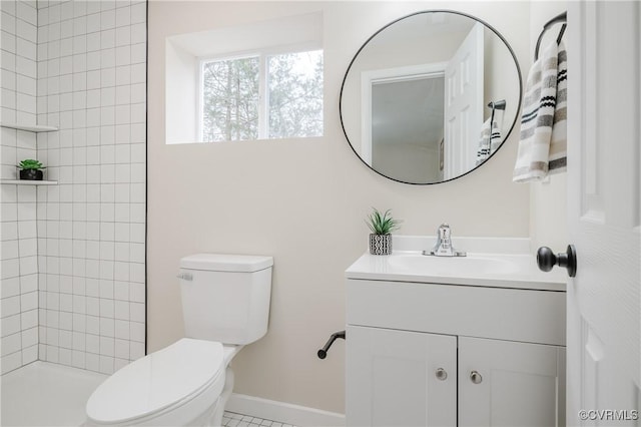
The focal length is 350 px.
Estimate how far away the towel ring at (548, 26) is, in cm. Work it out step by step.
Endpoints: (561, 13), (536, 60)
Actual span ≈ 13.7 cm
Span in the image = √((561 − 536)² + (60 − 13)²) = 53 px
Distance from the camera = focal length × actual span / span in the image = 350 × 13.7 / 53 = 90.5 cm
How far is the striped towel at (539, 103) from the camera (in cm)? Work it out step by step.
Endpoints: (543, 50), (543, 178)
Actual span ≈ 34.1 cm
Span in the image = 178 − 50 = 128 px
Distance from the camera = focal length × actual span / span in the image = 350 × 34.1 / 128 = 93.2 cm
